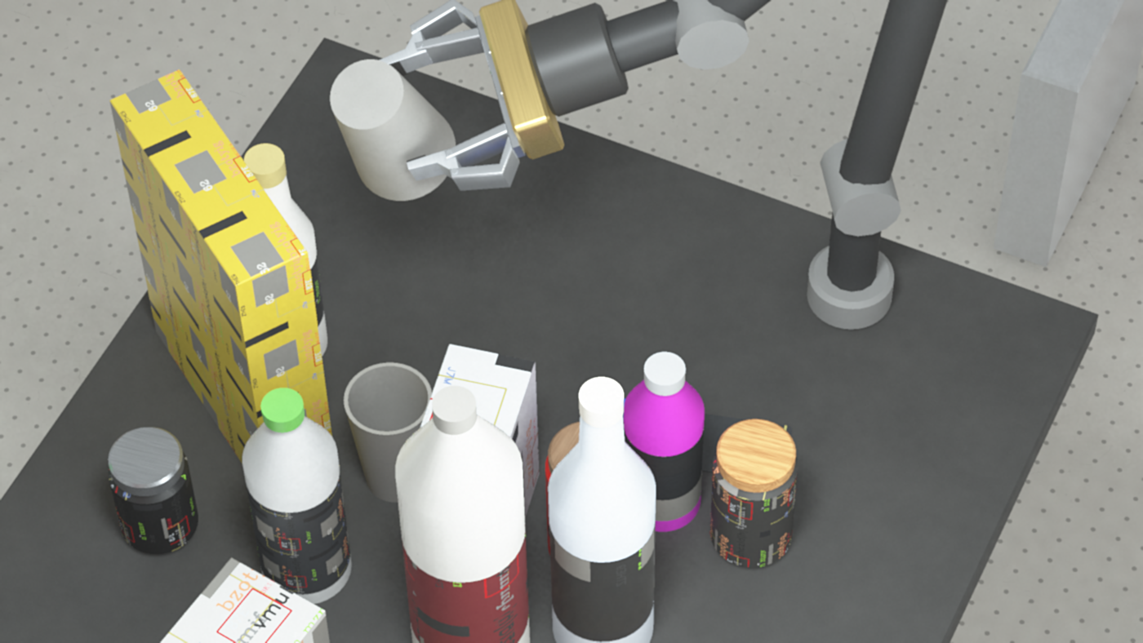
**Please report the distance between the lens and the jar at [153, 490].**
Approx. 2.30 m

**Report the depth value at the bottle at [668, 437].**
Approx. 2.28 m

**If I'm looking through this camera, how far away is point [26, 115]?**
Approx. 3.88 m

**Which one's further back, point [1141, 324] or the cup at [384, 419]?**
Point [1141, 324]

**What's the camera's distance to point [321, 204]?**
Approx. 2.58 m

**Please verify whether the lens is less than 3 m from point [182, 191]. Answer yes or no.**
Yes

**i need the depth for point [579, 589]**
Approx. 2.22 m

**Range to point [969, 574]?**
Approx. 2.35 m

